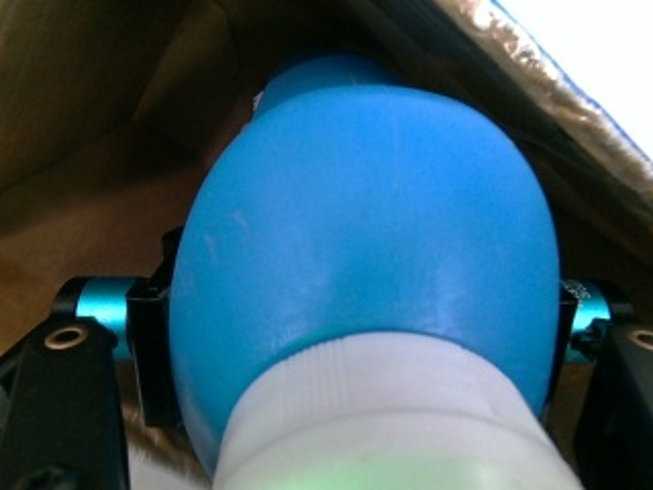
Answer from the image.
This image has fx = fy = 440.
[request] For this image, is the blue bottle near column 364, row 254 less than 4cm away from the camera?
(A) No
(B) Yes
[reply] A
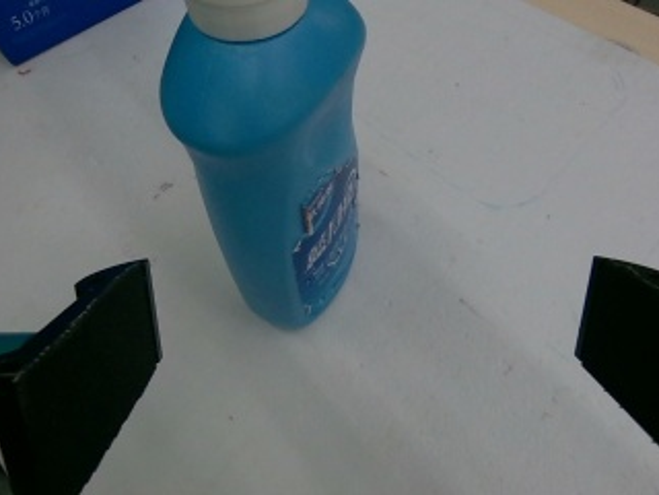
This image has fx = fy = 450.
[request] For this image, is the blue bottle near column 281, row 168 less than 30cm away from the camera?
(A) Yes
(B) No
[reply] A
